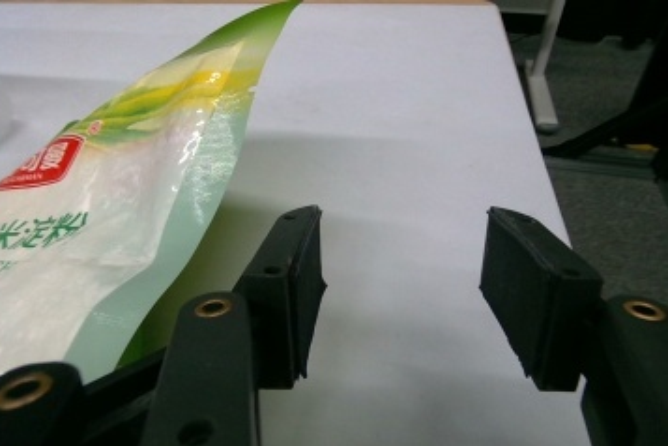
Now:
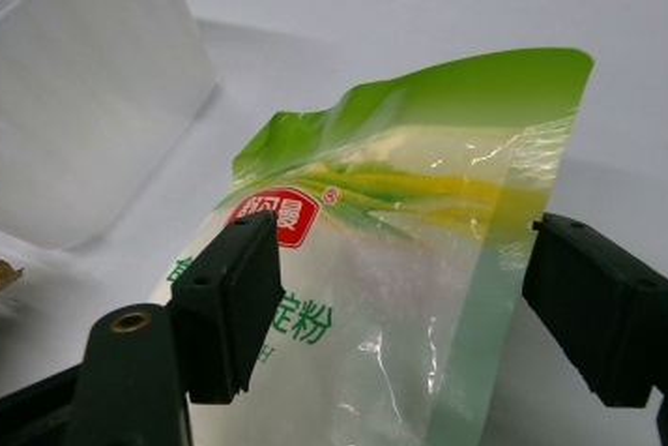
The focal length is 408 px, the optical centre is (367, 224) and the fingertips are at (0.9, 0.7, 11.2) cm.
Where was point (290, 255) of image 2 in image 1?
[53, 188]
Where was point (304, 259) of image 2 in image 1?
[66, 186]
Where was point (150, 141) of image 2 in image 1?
out of view
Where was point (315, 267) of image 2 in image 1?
[76, 188]
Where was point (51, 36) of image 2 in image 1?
out of view
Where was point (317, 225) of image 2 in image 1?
[81, 155]
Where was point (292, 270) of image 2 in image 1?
[53, 200]
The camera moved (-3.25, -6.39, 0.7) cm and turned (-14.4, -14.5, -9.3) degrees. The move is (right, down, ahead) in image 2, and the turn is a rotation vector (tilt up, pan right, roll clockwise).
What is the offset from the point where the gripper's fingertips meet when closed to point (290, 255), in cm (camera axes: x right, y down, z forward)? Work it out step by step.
Match in image 1: (53, 188)
Lens distortion: small
Without the rotation = (53, 188) rotated by (14.4, 14.5, 9.3) degrees = (196, 53)
Disparity in y = 53 − 255 = -202 px
Pixels from centre = 53 − 224 = -171 px
Depth = (focal length × move down − pixels from centre × move ahead) ÷ disparity = (408 × (-6.39) − (-171) × 0.7) ÷ (-202) = (-2607.12 − (-119.7)) ÷ (-202) = -2487.42 ÷ (-202) = 12.3 cm
Right of the camera = (x − centre x) × depth ÷ focal length = (290 − 367) × 12.3 ÷ 408 = -2.3 cm
Down from the camera = (y − centre y) × depth ÷ focal length = (255 − 224) × 12.3 ÷ 408 = 0.9 cm
Offset = (right, down, depth) − fingertips = (-2.3, 0.9, 12.3) − (0.9, 0.7, 11.2) = (-3.2, 0.2, 1.1) cm
Would the fingertips close on that exact spot? maybe
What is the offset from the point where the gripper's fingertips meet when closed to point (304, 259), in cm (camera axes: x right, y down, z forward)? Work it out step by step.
Match in image 1: (66, 186)
Lens distortion: small
Without the rotation = (66, 186) rotated by (14.4, 14.5, 9.3) degrees = (206, 53)
Disparity in y = 53 − 259 = -206 px
Pixels from centre = 53 − 224 = -171 px
Depth = (focal length × move down − pixels from centre × move ahead) ÷ disparity = (408 × (-6.39) − (-171) × 0.7) ÷ (-206) = (-2607.12 − (-119.7)) ÷ (-206) = -2487.42 ÷ (-206) = 12.1 cm
Right of the camera = (x − centre x) × depth ÷ focal length = (304 − 367) × 12.1 ÷ 408 = -1.9 cm
Down from the camera = (y − centre y) × depth ÷ focal length = (259 − 224) × 12.1 ÷ 408 = 1.0 cm
Offset = (right, down, depth) − fingertips = (-1.9, 1.0, 12.1) − (0.9, 0.7, 11.2) = (-2.8, 0.3, 0.9) cm
Would the fingertips close on that exact spot? maybe
